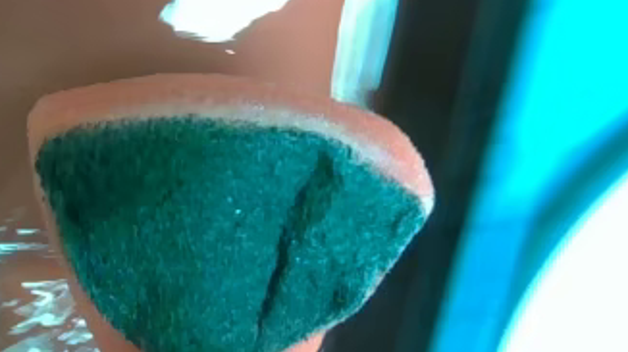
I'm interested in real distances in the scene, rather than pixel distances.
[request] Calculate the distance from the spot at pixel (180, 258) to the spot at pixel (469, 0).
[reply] 8.3 cm.
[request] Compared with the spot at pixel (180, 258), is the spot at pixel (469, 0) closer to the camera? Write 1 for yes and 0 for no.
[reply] 0
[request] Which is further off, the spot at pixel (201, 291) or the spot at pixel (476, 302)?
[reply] The spot at pixel (476, 302).
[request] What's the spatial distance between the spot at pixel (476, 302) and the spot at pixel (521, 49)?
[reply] 6.0 cm.
